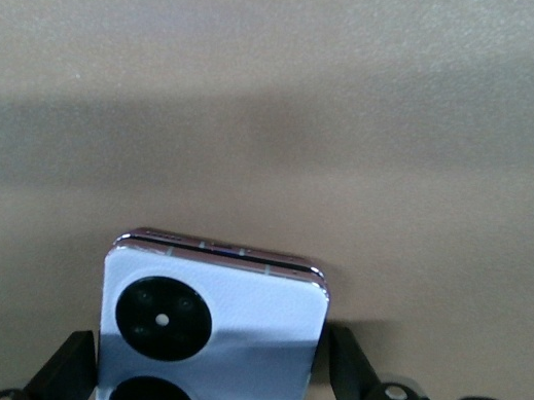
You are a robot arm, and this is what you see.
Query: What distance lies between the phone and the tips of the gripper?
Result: about 0.04m
